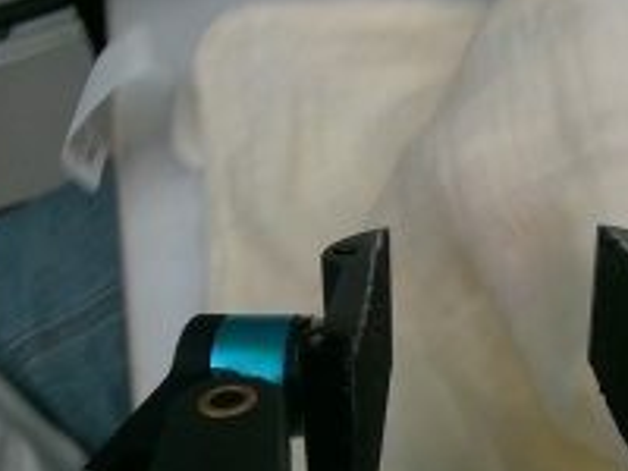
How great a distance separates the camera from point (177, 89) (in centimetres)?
25.0

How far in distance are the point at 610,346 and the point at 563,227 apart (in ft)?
0.186

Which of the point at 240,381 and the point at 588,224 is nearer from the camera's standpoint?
the point at 240,381

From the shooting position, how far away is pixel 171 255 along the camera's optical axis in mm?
213

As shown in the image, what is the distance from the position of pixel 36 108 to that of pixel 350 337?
1.409m

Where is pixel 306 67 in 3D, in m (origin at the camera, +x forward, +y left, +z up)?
(0.235, 0.001, 0.056)

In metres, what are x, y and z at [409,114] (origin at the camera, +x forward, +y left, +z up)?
(0.210, -0.030, 0.037)

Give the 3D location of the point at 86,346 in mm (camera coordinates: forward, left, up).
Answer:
(310, 96, -48)

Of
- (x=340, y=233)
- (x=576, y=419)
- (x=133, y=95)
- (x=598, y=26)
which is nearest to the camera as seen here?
(x=576, y=419)

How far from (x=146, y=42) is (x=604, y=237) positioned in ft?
0.698

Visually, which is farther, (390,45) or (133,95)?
(133,95)

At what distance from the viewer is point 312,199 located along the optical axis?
206mm

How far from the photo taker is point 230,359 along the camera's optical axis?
79 millimetres

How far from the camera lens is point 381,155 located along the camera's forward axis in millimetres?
205

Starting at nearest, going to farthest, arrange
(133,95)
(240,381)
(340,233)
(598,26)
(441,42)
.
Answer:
(240,381)
(598,26)
(340,233)
(441,42)
(133,95)

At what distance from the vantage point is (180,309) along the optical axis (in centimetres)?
20.2

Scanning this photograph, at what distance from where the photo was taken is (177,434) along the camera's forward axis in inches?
2.56

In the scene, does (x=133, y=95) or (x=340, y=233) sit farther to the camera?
(x=133, y=95)

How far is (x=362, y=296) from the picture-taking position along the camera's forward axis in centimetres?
8.4

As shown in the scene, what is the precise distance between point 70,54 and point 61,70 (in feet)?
0.133

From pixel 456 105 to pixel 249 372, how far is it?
0.340 ft

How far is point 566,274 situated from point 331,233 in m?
0.074

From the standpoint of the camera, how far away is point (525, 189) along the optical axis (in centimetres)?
15.2
